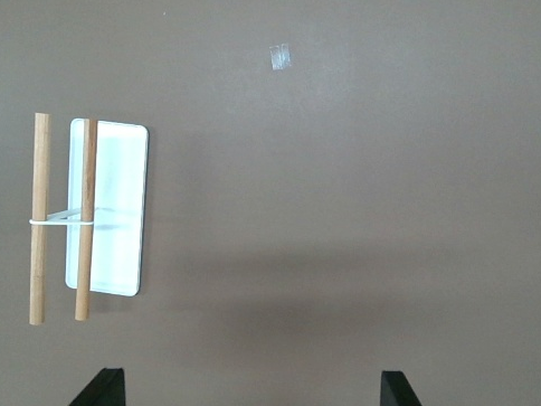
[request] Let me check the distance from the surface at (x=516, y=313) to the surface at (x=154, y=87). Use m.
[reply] around 0.578 metres
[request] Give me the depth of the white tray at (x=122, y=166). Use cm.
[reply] around 59.8 centimetres
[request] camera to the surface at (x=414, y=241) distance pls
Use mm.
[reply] around 577 millimetres
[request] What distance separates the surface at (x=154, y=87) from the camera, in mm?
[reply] around 587 millimetres
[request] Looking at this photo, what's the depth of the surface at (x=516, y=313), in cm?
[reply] around 57.5 centimetres
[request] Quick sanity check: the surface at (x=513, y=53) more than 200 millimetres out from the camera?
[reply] yes
